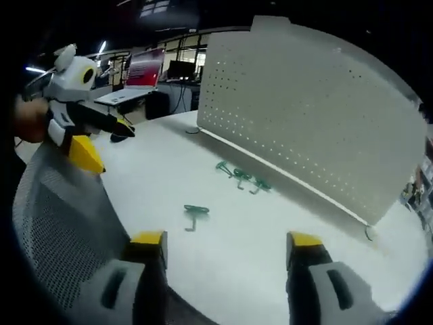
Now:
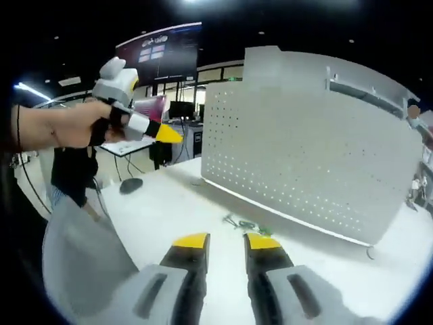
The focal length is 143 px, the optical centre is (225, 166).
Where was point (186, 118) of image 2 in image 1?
[185, 78]
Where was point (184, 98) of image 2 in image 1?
[184, 59]
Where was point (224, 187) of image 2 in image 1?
[219, 136]
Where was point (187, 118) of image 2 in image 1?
[186, 78]
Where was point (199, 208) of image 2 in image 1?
[192, 155]
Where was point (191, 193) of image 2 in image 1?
[184, 141]
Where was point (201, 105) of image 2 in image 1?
[201, 67]
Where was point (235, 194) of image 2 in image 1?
[232, 145]
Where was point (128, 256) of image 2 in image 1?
[110, 205]
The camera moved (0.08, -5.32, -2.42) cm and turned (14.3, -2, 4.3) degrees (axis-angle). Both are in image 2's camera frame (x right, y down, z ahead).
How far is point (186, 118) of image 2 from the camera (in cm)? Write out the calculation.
Match in image 1: (185, 78)
Lens distortion: too large to triangulate
Depth ≈ 291.0 cm
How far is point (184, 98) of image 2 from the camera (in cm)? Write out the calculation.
Match in image 1: (184, 59)
Lens distortion: too large to triangulate
Depth ≈ 458.5 cm
